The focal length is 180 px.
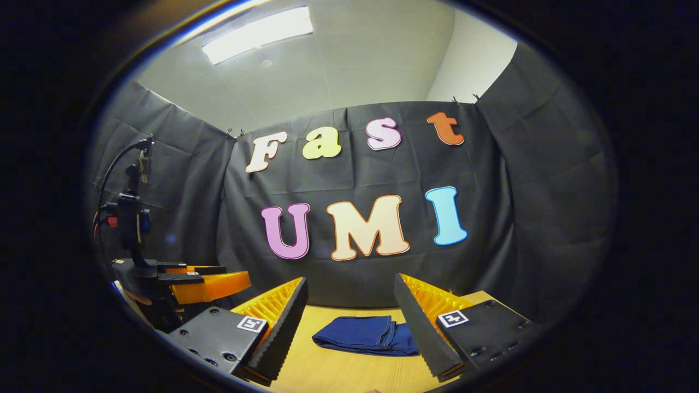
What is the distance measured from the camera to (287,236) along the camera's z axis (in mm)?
820

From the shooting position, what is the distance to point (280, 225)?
2.754 feet

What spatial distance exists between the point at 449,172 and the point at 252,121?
9.986 ft

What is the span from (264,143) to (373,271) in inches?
42.81

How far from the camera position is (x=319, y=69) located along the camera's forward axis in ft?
5.118

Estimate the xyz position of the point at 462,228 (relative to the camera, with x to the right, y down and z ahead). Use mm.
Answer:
(524, 150, 691)

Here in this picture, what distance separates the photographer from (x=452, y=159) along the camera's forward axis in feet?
2.653

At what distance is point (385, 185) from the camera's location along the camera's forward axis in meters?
0.822

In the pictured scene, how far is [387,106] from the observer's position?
955 mm

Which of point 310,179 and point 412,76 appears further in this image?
point 412,76

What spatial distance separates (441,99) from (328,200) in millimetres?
2047

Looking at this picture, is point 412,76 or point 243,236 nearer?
point 243,236

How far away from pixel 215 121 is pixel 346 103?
7.651 feet

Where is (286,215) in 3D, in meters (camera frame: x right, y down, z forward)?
(-0.325, 0.088, 0.847)

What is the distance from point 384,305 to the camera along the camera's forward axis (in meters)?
0.696

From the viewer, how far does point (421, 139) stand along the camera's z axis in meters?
0.864

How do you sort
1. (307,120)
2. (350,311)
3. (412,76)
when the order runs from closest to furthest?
1. (350,311)
2. (307,120)
3. (412,76)

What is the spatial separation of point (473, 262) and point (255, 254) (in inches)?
44.37

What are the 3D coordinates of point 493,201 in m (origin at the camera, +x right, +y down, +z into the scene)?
(0.762, 0.002, 0.705)

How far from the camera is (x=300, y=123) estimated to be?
3.342 feet

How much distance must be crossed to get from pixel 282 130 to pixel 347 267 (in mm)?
1036

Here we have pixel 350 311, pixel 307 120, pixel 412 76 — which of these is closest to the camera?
pixel 350 311
